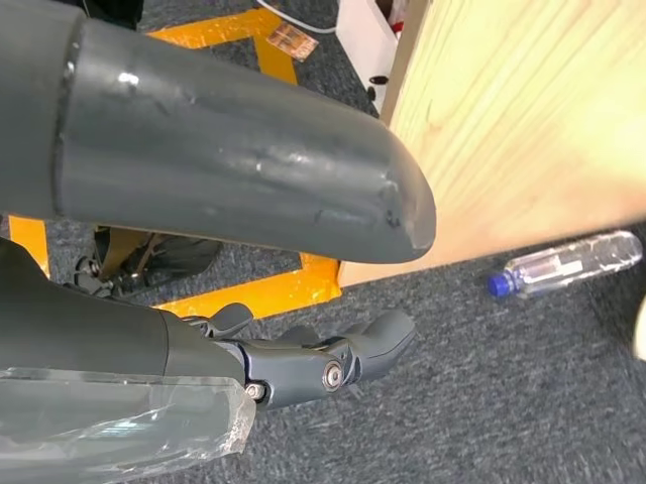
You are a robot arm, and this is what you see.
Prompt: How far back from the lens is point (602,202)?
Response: 50.1cm.

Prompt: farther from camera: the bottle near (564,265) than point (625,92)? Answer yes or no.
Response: Yes.

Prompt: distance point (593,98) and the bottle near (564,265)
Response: 44.6cm.

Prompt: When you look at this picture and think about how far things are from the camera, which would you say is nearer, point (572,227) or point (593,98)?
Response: Point (593,98).

